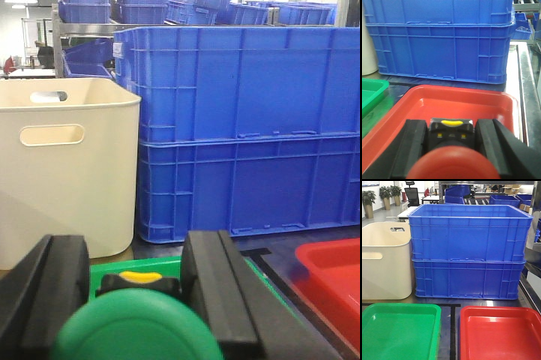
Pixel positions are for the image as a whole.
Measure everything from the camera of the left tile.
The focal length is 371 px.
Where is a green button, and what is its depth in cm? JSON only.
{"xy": [136, 331], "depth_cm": 7.4}
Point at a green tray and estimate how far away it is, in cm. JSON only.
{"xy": [163, 267], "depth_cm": 47.2}
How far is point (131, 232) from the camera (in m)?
0.56
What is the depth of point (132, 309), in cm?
7.6
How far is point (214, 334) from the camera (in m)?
0.07
